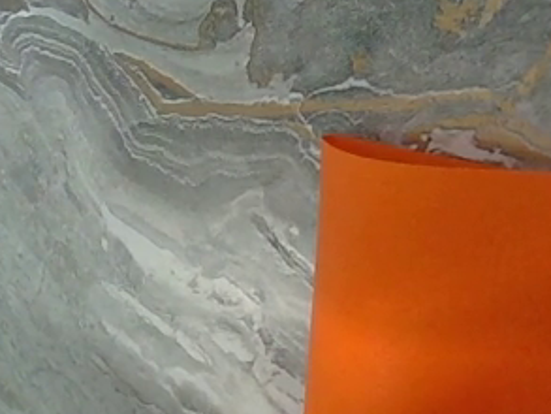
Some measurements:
What distance separates the surface at (224, 285) from the camera?
[A] 132 mm [B] 74 mm
A

how far is the surface at (106, 2) from the surface at (79, 247) in real life
[A] 16 mm [B] 29 mm [C] 53 mm
C

Looking at this photo, what's the depth of the surface at (106, 2)?
[A] 278 mm [B] 139 mm
B

